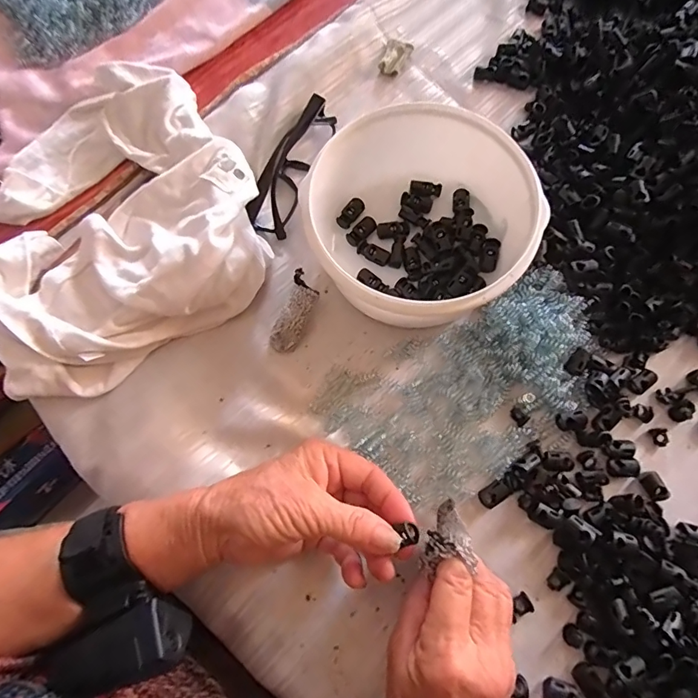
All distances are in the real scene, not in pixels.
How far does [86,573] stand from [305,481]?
0.425 feet

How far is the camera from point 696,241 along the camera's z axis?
33.2 cm

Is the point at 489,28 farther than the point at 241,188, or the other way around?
the point at 489,28

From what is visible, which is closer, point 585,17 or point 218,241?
point 218,241

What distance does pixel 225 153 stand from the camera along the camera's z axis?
352 mm

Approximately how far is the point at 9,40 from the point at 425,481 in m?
0.606

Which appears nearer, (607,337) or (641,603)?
(641,603)

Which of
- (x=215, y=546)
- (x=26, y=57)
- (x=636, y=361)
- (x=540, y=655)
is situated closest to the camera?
(x=215, y=546)

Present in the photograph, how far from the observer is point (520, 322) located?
0.333m

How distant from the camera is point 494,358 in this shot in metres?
0.336

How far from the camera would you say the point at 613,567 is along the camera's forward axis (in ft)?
0.962

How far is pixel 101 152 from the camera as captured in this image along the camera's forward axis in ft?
1.365

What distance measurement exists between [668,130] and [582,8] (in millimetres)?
178

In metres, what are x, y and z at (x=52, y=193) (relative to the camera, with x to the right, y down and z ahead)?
(-0.268, -0.141, 0.406)

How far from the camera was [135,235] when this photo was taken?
0.363 metres

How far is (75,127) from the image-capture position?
0.429 metres

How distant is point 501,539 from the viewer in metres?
0.314

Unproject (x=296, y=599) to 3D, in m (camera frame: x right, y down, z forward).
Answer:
(-0.035, 0.166, 0.299)

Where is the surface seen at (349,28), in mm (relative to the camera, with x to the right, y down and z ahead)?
(1, -309, 422)

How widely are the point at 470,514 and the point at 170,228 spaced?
31.4 centimetres

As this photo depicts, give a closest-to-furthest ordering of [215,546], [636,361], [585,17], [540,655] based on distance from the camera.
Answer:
[215,546], [540,655], [636,361], [585,17]

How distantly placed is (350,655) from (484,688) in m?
0.095

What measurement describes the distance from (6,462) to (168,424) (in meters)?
0.580
